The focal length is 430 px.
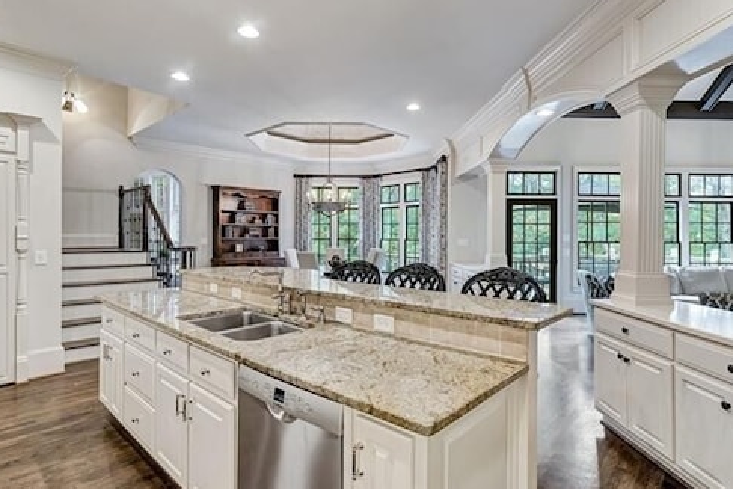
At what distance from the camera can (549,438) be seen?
305cm

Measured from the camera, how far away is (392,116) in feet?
19.1

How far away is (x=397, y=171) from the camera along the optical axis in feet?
30.9

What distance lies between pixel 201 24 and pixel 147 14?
0.37m

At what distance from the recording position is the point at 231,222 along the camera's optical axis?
28.9 feet

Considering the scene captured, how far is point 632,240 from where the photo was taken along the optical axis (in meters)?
2.94

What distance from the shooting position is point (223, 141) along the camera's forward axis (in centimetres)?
762

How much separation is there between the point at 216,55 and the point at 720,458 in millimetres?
4492

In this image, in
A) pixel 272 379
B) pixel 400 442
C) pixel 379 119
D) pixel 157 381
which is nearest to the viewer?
pixel 400 442

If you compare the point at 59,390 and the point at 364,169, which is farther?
the point at 364,169

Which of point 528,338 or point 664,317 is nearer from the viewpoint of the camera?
point 528,338

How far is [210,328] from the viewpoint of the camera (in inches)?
108

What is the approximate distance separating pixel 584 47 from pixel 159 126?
593 cm

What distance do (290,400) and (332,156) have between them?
8.42m

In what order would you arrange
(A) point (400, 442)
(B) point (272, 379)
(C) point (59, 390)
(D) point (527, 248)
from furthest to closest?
1. (D) point (527, 248)
2. (C) point (59, 390)
3. (B) point (272, 379)
4. (A) point (400, 442)

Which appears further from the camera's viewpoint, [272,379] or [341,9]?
[341,9]

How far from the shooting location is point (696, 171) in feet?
25.3

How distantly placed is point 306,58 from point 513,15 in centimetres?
179

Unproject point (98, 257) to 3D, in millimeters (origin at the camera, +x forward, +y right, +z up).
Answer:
(5533, -3409, -161)

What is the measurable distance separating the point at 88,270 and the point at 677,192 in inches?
371

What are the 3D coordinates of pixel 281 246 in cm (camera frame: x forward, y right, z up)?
(952, -187, -5)

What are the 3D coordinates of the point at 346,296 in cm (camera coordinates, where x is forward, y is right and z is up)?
(235, -11, -28)

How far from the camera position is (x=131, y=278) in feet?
18.2
